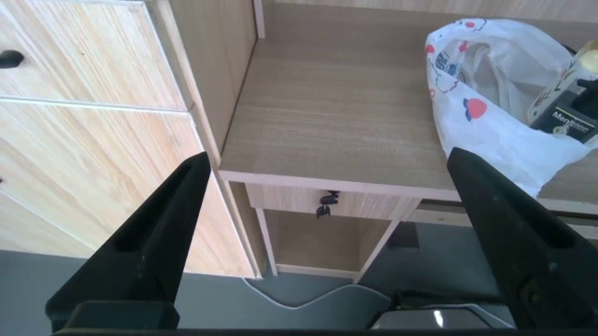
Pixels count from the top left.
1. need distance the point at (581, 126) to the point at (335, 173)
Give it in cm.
About 33.4 cm, straight-line.
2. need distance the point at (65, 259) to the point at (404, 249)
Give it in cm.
About 124.3 cm, straight-line.
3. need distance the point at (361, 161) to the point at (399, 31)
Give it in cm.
About 36.9 cm, straight-line.
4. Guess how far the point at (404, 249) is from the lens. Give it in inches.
The depth is 44.3 in.
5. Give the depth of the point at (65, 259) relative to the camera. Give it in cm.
It's 112.1 cm away.
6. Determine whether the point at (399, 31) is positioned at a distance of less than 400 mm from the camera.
No
